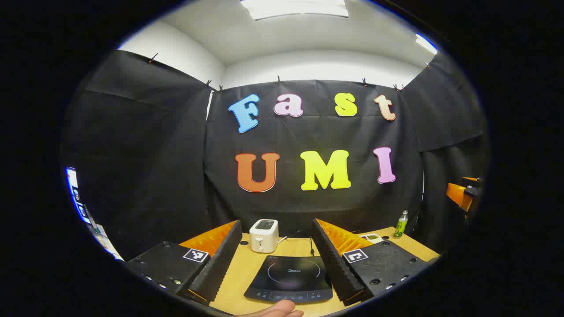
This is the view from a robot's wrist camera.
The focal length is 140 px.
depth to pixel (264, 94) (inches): 43
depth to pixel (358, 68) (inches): 48
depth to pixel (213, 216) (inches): 35
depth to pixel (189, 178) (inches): 32
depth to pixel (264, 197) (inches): 36
